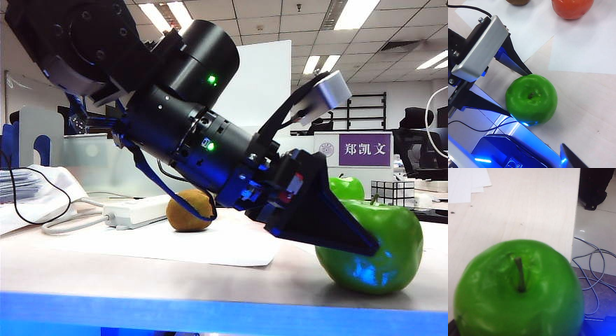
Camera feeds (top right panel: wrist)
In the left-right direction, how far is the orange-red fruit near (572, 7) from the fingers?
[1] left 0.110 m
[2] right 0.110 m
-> [2] right 0.110 m
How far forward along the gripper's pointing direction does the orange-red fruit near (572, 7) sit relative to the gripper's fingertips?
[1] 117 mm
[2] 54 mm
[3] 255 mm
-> [3] 255 mm
